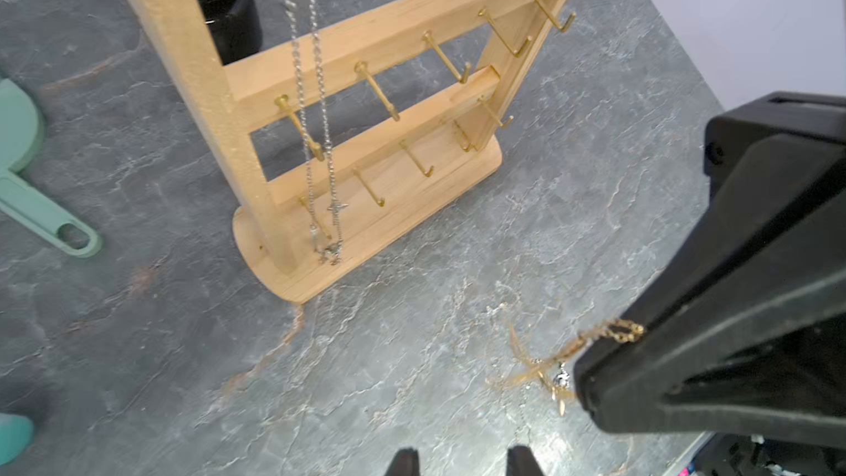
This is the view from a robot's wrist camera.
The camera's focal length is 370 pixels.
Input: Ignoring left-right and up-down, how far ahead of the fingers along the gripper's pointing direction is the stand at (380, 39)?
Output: Still 0.134 meters.
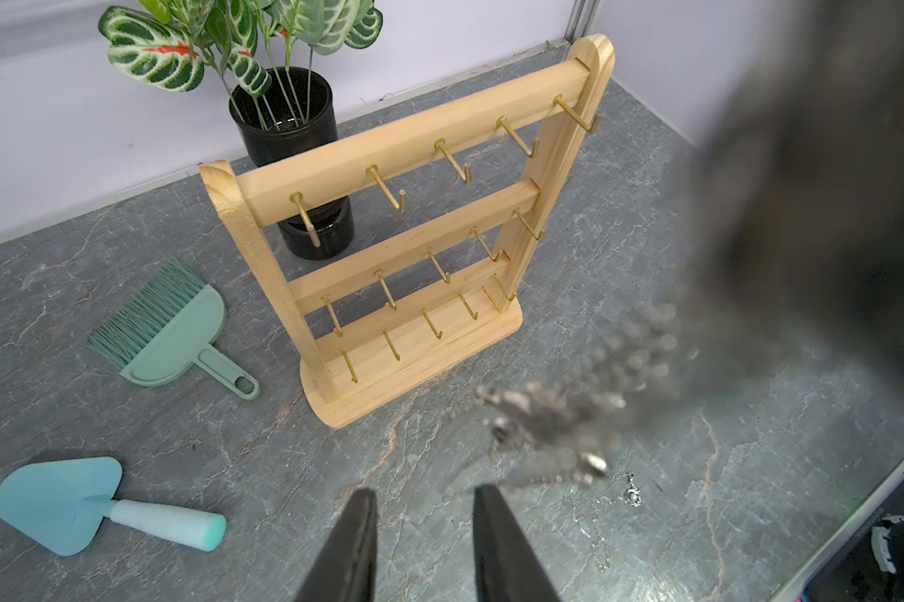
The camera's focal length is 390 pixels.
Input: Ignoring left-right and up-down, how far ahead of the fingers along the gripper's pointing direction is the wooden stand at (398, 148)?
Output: Still 0.145 meters.
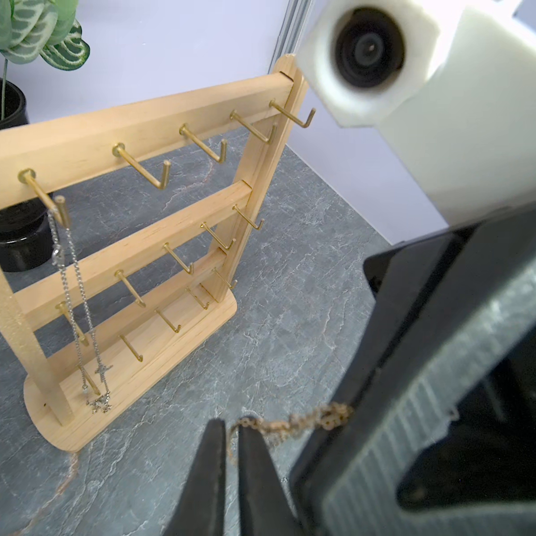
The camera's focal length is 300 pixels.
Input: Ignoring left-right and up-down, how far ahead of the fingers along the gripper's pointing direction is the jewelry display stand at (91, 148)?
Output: Still 0.076 meters.
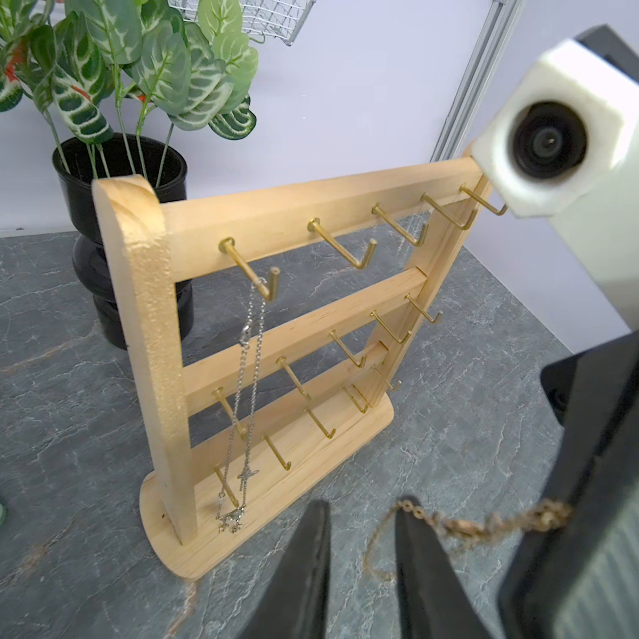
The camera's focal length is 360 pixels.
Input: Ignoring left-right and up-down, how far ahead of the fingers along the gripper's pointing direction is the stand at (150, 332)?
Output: Still 0.048 meters.
